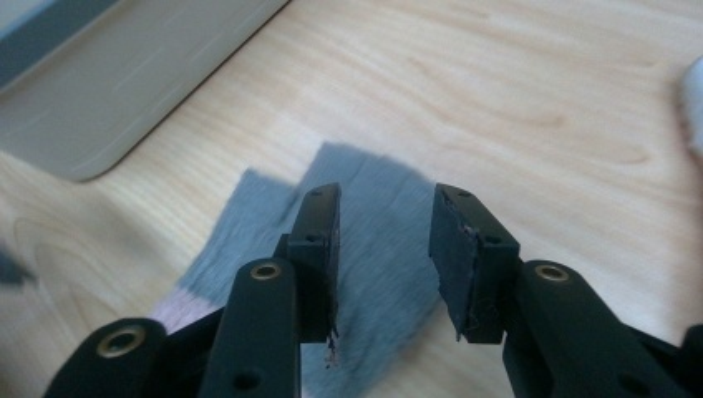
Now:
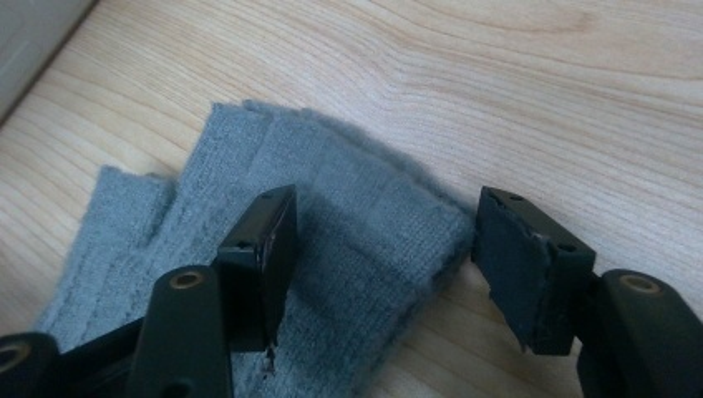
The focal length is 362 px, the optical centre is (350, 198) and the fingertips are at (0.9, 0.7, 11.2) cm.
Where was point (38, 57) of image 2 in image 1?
[182, 95]
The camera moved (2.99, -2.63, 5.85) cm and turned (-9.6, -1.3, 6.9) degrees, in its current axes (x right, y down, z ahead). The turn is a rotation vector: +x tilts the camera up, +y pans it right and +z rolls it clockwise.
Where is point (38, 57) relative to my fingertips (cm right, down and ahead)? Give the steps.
In image 1: (182, 95)
Lens distortion: small
Without the rotation = (182, 95) rotated by (9.6, 1.3, -6.9) degrees = (167, 49)
Parallax in x = 167 − 38 = 129 px
Pixels from centre = 167 − 350 = -183 px
Depth = (focal length × move right − pixels from centre × move ahead) ÷ parallax = (362 × 2.99 − (-183) × 5.85) ÷ 129 = (1082.38 − (-1070.55)) ÷ 129 = 2152.93 ÷ 129 = 16.7 cm
Right of the camera = (x − centre x) × depth ÷ focal length = (38 − 350) × 16.7 ÷ 362 = -14.4 cm
Down from the camera = (y − centre y) × depth ÷ focal length = (57 − 198) × 16.7 ÷ 362 = -6.5 cm
From the fingertips = (right, down, depth) − fingertips = (-14.4, -6.5, 16.7) − (0.9, 0.7, 11.2) = (-15.3, -7.2, 5.5) cm
Between the fingers? no
